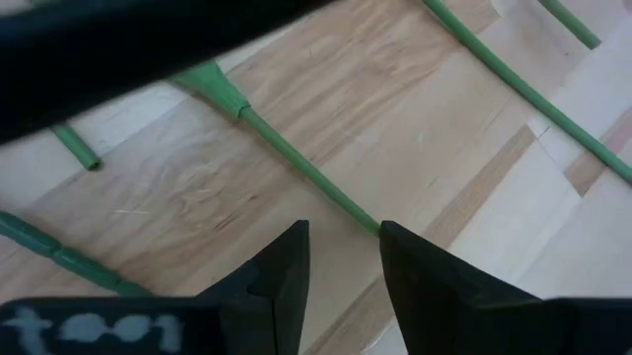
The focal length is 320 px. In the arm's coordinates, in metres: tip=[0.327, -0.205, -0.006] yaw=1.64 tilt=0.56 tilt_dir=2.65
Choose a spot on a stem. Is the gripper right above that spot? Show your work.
Stem: pixel (307, 169)
Going straight down, the gripper lands at: (342, 235)
Gap right in the image ≈ -0.012 m
Gap up in the image ≈ 0.024 m
Image right, in the arm's axes = (cos(yaw), sin(yaw)) = (cos(1.64), sin(1.64)) = (-0.069, 0.998)
Image up, in the arm's axes = (-sin(yaw), cos(yaw)) = (-0.998, -0.069)
Move = gap right × image right + gap up × image up = -0.012 × (-0.069, 0.998) + 0.024 × (-0.998, -0.069) = (-0.023, -0.014) m
New position = tip + move = (0.327, -0.205) + (-0.023, -0.014) = (0.304, -0.219) m
Distance to move = √((-0.023)² + (-0.014)²) = 0.027 m
Lined up (within 0.02 m)? 0.027 ≥ 0.02, so no
